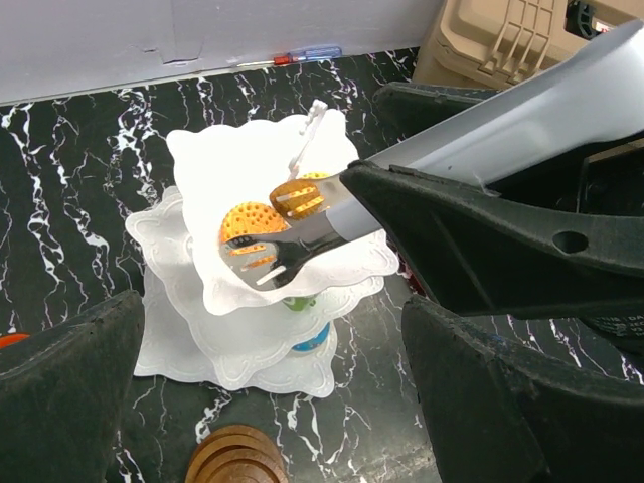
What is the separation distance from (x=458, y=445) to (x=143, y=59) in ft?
2.244

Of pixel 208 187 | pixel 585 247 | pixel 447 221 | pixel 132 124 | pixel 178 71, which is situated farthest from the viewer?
pixel 178 71

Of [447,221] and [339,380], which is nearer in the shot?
[447,221]

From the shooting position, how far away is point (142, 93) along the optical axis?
0.630m

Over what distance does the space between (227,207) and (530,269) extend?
21.3 cm

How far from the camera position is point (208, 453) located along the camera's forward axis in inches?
18.06

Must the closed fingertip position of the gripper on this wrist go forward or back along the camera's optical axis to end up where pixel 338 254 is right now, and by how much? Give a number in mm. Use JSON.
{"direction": "forward", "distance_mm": 180}

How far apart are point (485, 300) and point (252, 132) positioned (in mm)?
233

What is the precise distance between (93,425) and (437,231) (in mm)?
130

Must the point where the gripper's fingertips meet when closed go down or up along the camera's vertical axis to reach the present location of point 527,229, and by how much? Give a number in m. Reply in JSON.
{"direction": "up", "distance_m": 0.023}

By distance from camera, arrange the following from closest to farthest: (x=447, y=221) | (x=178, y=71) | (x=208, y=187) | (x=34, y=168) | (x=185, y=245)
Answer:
(x=447, y=221)
(x=208, y=187)
(x=185, y=245)
(x=34, y=168)
(x=178, y=71)

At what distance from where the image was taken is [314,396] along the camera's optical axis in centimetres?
53.6

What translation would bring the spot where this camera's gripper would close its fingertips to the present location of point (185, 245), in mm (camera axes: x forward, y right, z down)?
(268, -116, -16)

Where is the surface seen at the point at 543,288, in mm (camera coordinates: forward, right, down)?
(157, 76, 16)

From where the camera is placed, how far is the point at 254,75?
27.26 inches

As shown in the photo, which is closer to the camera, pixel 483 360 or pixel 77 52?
pixel 483 360

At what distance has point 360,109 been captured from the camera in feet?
2.360

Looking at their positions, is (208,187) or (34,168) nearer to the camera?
(208,187)

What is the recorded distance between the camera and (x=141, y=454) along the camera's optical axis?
1.520ft

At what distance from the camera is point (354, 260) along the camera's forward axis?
0.328 m

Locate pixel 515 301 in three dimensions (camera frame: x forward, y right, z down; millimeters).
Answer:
(167, 70, 22)

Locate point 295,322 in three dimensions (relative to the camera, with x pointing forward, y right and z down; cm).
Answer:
(41.9, -2.6, 7.8)

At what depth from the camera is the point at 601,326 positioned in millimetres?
199

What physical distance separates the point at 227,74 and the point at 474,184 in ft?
1.988

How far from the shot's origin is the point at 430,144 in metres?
0.164

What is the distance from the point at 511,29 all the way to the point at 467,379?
554 mm

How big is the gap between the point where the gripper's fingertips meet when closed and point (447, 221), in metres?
0.070
